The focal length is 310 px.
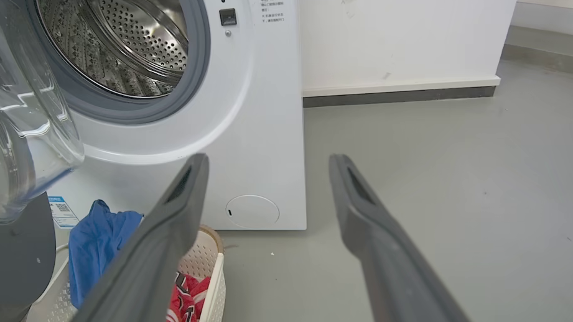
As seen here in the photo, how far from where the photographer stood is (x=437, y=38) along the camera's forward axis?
1.014m

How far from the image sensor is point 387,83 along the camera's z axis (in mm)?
1108

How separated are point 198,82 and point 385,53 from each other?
0.768 meters

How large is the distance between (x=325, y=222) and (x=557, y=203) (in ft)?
1.799

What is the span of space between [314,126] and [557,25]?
1.238m

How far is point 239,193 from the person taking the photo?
0.622 metres

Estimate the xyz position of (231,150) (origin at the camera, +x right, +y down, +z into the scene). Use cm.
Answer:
(-10.2, -2.0, 54.9)

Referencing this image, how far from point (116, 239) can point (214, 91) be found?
1.053ft

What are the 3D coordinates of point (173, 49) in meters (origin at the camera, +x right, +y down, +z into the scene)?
(-0.319, -0.315, 0.827)

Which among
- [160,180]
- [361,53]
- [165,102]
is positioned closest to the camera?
[165,102]

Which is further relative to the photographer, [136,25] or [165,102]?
[136,25]

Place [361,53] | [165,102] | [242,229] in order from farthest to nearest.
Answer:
[361,53], [242,229], [165,102]

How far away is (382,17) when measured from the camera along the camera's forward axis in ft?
3.182

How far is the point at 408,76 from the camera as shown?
1092 mm

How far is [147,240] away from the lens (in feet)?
0.251

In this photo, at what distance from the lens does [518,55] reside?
1377 mm

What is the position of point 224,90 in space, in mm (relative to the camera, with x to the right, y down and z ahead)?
(-102, -116, 492)

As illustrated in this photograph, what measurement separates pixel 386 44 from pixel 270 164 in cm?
69.7

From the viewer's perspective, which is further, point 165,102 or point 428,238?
point 428,238

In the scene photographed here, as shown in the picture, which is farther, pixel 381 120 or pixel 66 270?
pixel 381 120

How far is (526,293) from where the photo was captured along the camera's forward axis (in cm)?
59.5

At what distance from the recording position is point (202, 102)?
1.668 ft

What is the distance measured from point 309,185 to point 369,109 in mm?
451
